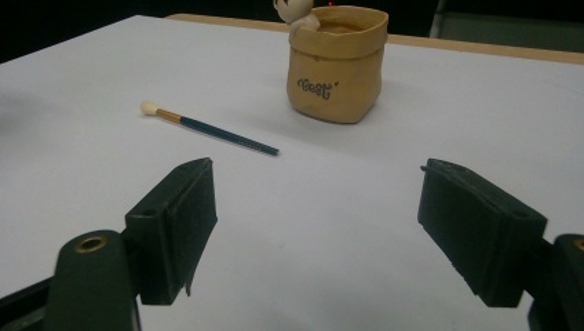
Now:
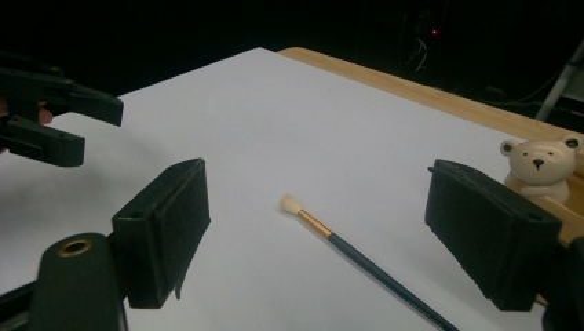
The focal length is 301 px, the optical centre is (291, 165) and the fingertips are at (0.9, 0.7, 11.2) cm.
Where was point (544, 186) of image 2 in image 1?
[299, 19]
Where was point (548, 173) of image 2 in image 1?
[294, 5]
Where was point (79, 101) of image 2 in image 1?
out of view
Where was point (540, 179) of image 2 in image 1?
[292, 13]
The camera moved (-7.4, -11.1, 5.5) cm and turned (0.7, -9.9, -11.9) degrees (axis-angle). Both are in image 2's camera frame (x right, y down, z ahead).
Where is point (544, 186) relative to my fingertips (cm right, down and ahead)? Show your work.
Same point in image 1: (299, 19)
Lens distortion: small
With the camera's turn undone = (299, 19) rotated by (-0.7, 9.9, 11.9) degrees = (382, 30)
Parallax in x = 382 - 544 = -162 px
Pixels from centre = 382 - 291 = 91 px
Depth = (focal length · move right - pixels from centre · move ahead) / parallax = (301 · (-7.4) - 91 · 5.5) / (-162) = (-2227.4 - 500.5) / (-162) = -2727.9 / (-162) = 16.8 cm
Right of the camera ≈ 14.3 cm
Down from the camera ≈ 1.2 cm
From the fingertips = (right, down, depth) - fingertips = (14.3, 1.2, 16.8) - (0.9, 0.7, 11.2) = (13.4, 0.5, 5.6) cm
If I closed now, would that point be between the fingertips? no
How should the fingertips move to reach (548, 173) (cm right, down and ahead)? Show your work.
Same point in image 1: (294, 5)
Lens distortion: small
With the camera's turn undone = (294, 5) rotated by (-0.7, 9.9, 11.9) degrees = (380, 15)
Parallax in x = 380 - 548 = -168 px
Pixels from centre = 380 - 291 = 89 px
Depth = (focal length · move right - pixels from centre · move ahead) / parallax = (301 · (-7.4) - 89 · 5.5) / (-168) = (-2227.4 - 489.5) / (-168) = -2716.9 / (-168) = 16.2 cm
Right of the camera ≈ 14.0 cm
Down from the camera ≈ 0.4 cm
From the fingertips = (right, down, depth) - fingertips = (14.0, 0.4, 16.2) - (0.9, 0.7, 11.2) = (13.1, -0.3, 5.0) cm
If I closed now, would that point be between the fingertips? no
